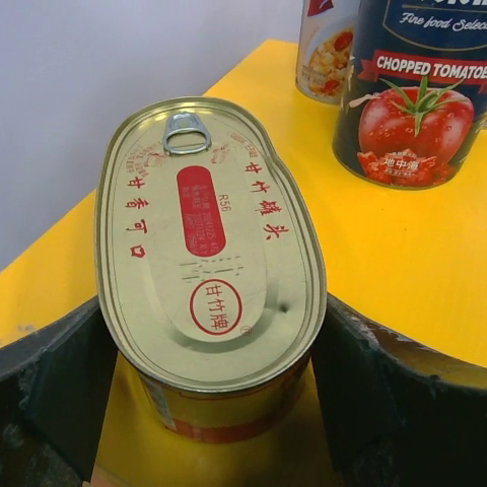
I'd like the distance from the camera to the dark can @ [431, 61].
About 16.3 cm.
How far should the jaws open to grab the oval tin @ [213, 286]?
About 7.1 cm.
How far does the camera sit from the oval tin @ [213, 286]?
About 11.6 cm.
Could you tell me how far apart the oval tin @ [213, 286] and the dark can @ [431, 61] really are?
About 13.4 cm.
